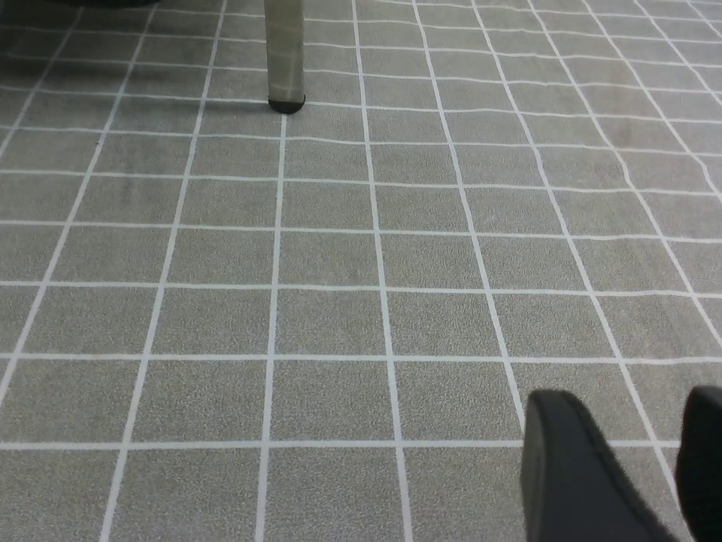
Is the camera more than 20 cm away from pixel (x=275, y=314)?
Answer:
Yes
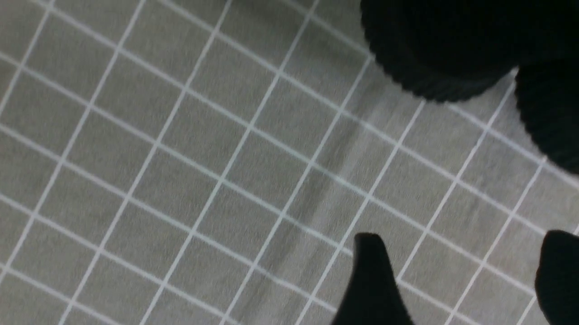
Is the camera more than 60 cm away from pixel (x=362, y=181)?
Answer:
No
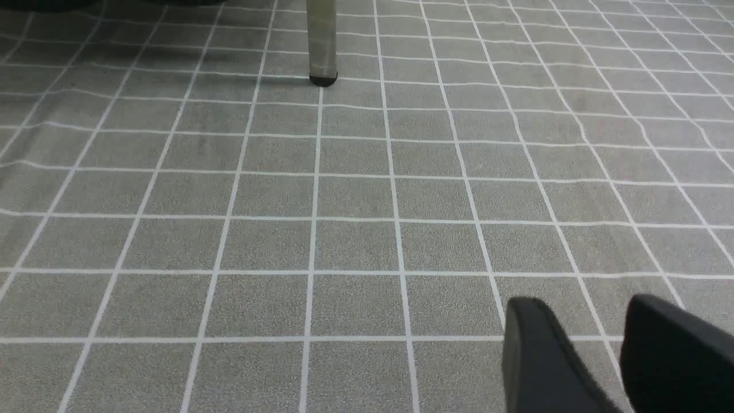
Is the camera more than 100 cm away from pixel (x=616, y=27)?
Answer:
No
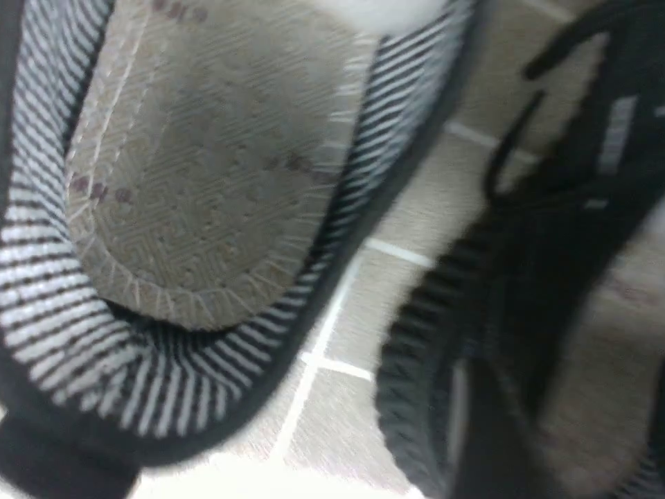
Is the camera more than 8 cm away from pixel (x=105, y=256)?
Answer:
Yes
